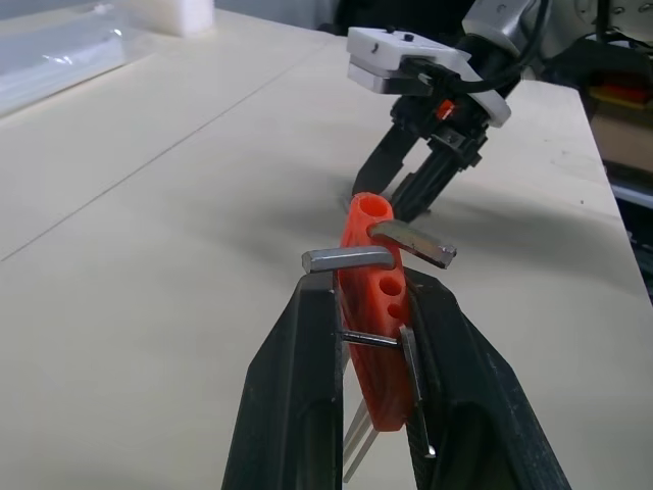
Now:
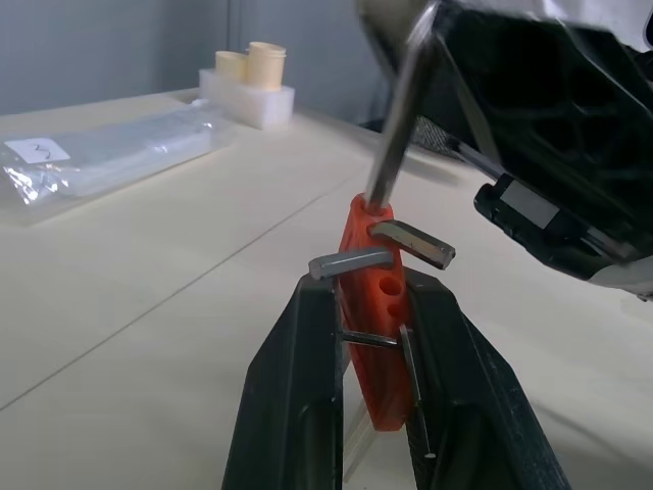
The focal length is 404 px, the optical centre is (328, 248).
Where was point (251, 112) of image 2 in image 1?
[167, 17]
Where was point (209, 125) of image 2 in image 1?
[118, 31]
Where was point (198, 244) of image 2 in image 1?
[120, 154]
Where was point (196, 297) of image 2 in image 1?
[122, 202]
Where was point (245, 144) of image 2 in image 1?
[164, 53]
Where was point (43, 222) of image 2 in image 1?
out of view
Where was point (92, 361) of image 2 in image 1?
[16, 271]
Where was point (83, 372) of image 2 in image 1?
[8, 280]
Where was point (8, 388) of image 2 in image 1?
out of view
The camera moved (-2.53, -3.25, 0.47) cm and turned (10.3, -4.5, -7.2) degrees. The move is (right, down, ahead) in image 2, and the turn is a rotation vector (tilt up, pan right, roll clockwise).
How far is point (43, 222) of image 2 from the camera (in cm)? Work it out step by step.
In image 1: out of view, so can't triangulate
Depth ~ 33.2 cm
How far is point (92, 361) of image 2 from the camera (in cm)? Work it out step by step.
In image 1: (16, 271)
Lens distortion: too large to triangulate
Depth ~ 22.7 cm
